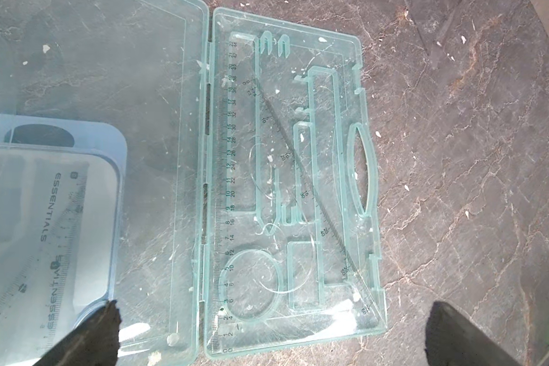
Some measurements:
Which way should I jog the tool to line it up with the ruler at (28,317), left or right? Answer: left
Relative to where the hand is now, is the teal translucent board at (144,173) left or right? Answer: left
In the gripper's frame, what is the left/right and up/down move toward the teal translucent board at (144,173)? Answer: 9.4 cm to the left and 3.1 cm down
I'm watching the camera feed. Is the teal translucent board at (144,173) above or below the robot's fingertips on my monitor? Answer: above
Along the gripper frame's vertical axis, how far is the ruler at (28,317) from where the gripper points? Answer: 6.8 cm down
